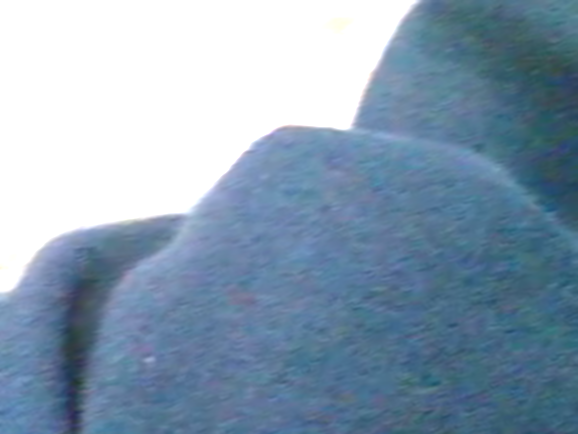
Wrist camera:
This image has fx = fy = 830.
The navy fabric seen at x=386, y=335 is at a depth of 8 cm.
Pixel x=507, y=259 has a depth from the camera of 9 cm.
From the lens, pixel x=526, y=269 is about 9 cm away.
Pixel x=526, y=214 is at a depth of 9 cm.
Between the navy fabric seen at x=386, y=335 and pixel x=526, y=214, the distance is 2 cm.
